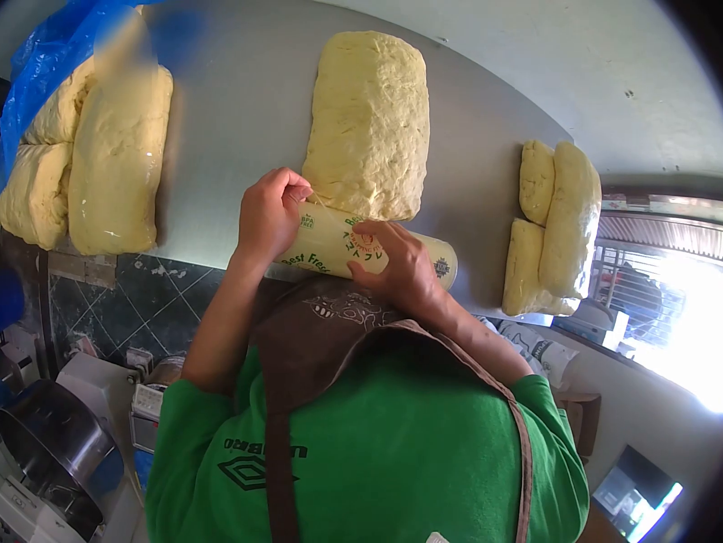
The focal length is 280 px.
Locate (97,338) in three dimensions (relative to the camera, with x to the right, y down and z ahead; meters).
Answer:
(-1.497, 0.385, 1.020)

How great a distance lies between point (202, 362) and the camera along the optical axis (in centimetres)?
29.2

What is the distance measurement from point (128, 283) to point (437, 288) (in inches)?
57.94

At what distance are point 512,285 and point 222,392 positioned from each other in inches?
22.97

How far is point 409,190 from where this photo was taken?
0.419m

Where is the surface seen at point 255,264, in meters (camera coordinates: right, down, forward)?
(-0.122, -0.008, 0.305)

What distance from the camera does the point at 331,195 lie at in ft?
1.309

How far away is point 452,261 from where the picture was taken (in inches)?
17.16

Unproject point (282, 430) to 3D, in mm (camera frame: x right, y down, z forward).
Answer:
(-55, 117, 174)

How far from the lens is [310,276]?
0.475 m

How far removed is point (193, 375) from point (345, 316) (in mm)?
212

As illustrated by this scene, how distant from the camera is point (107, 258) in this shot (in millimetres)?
993

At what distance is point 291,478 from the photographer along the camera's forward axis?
14.3 cm

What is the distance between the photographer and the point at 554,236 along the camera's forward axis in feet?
1.605

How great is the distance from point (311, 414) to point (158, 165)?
16.70 inches

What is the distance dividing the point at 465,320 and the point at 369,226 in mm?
174

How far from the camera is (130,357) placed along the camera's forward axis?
105.2 cm
